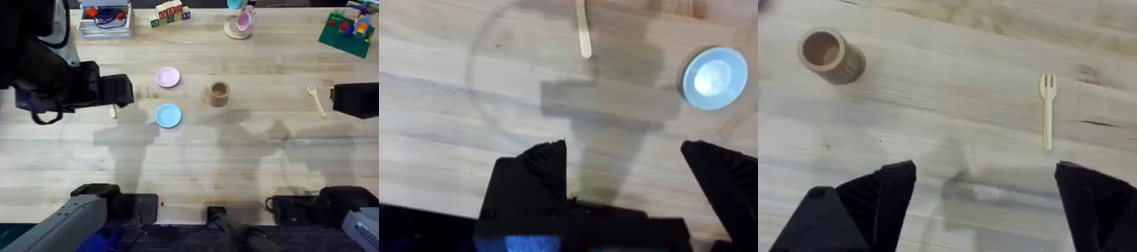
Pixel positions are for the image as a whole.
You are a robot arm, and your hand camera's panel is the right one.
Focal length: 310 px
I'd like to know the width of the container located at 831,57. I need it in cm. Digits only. 5.6
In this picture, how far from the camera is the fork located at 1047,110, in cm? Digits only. 44.9
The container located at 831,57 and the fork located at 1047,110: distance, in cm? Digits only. 30.7
